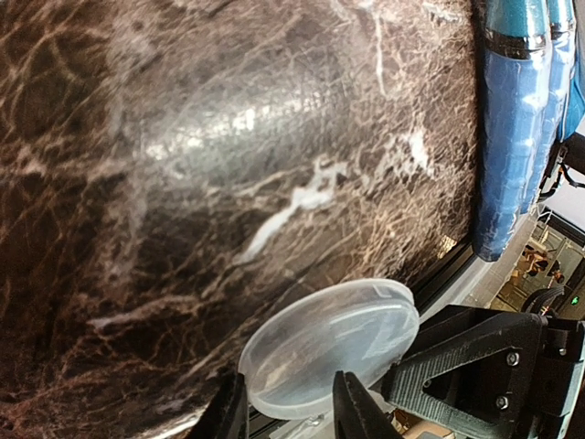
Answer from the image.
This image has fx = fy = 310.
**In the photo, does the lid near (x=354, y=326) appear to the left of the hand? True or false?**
False.

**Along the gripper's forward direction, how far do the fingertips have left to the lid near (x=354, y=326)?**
About 1.0cm.

